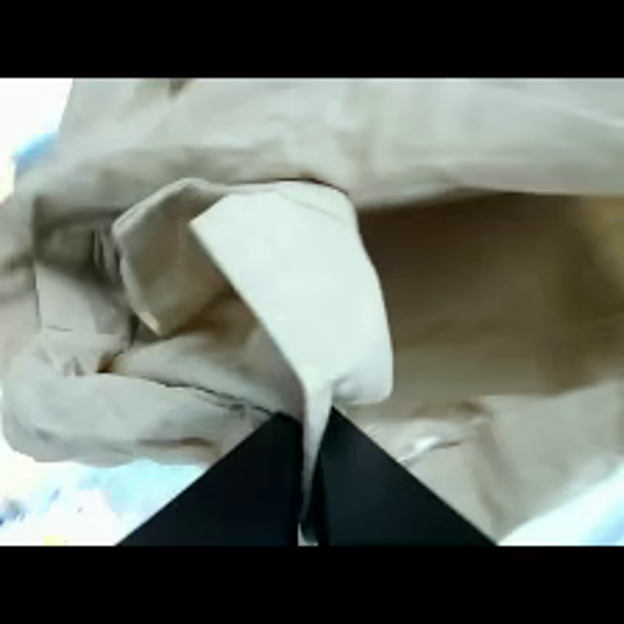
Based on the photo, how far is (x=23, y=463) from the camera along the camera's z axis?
1.225 feet

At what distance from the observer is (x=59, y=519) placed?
376mm

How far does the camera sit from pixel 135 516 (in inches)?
15.26

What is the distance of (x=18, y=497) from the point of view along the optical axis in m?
0.372
